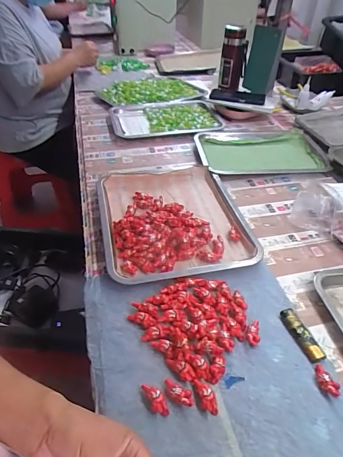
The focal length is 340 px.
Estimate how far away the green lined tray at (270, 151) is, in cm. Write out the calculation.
Edge pixels: (198, 154), (322, 150)
Actual span ~ 32.2 cm
Apparent span = sqrt((322 - 198)**2 + (154 - 150)**2) = 124 px
Depth = focal length * actual span / apparent span = 340 * 32.2 / 124 = 88.3 cm
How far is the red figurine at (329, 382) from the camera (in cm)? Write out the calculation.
Edge pixels: (314, 369), (339, 395)
Actual span ~ 4.5 cm
Apparent span = sqrt((339 - 314)**2 + (395 - 369)**2) = 36 px
Depth = focal length * actual span / apparent span = 340 * 4.5 / 36 = 42.5 cm
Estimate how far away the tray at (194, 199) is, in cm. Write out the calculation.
Edge pixels: (103, 247), (262, 247)
Actual span ~ 30.5 cm
Apparent span = 262 - 103 = 159 px
Depth = focal length * actual span / apparent span = 340 * 30.5 / 159 = 65.2 cm
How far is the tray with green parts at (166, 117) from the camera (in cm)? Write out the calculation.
Edge pixels: (111, 126), (218, 116)
Actual span ~ 32.3 cm
Apparent span = sqrt((218 - 111)**2 + (126 - 116)**2) = 107 px
Depth = focal length * actual span / apparent span = 340 * 32.3 / 107 = 102.6 cm
